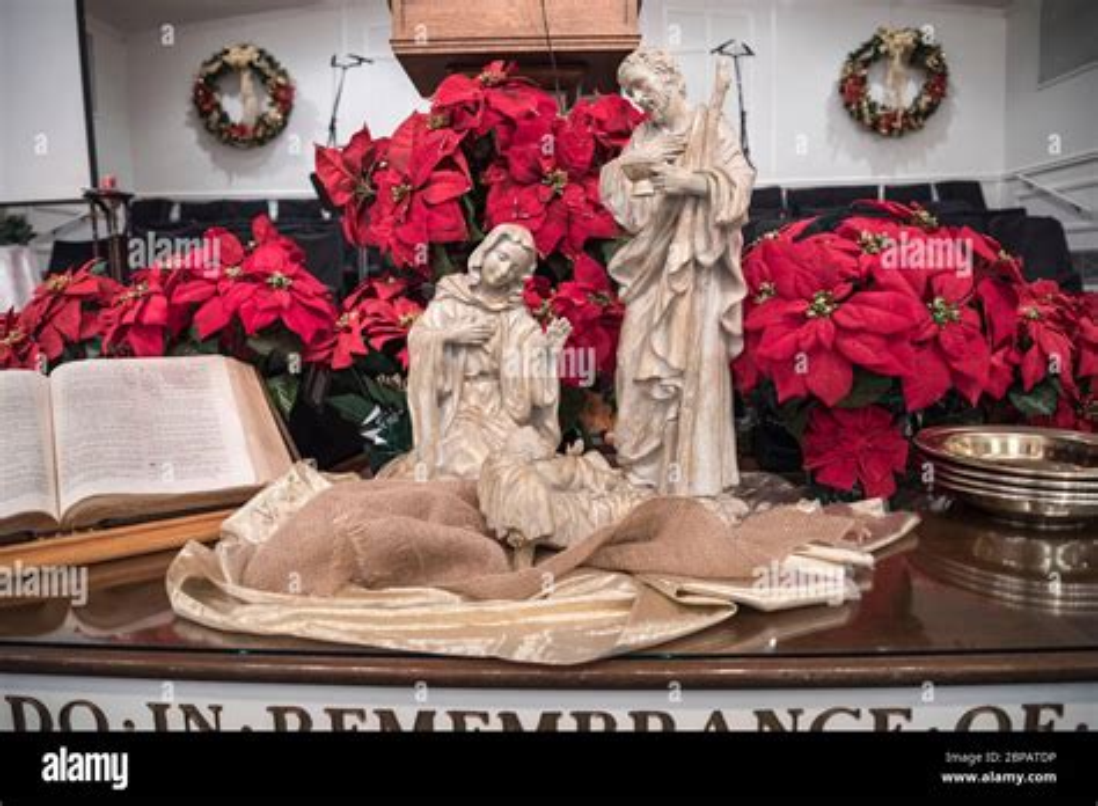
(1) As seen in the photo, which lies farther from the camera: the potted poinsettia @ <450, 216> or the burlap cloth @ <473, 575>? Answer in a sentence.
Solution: I'd go with the potted poinsettia.
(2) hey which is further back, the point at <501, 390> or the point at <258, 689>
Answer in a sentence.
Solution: The point at <501, 390> is deeper.
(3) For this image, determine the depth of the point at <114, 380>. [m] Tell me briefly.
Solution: Maybe 1.90 m.
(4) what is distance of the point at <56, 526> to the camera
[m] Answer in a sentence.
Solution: The point at <56, 526> sits about 1.75 m away.
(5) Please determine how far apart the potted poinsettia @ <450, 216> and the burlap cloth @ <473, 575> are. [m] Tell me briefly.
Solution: Just about 0.65 m.
